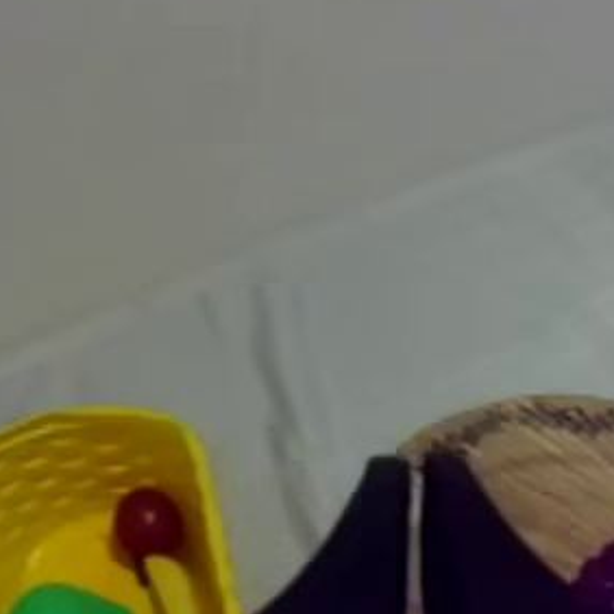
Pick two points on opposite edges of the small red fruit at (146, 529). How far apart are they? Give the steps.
Physical span ≈ 5.2 cm
Endpoints: (118, 501), (174, 557)
Apparent span = sqrt((174 - 118)^2 + (557 - 501)^2) = 79 px
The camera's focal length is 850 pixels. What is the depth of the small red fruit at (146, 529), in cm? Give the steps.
Depth = focal length * physical span / apparent span = 850 * 5.2 / 79 = 55.9 cm
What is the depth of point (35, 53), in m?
0.540
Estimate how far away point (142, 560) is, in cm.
52.3
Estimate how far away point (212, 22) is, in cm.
59.5
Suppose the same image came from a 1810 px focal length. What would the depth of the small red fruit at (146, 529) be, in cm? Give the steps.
Depth = focal length * physical span / apparent span = 1810 * 5.2 / 79 = 119.1 cm
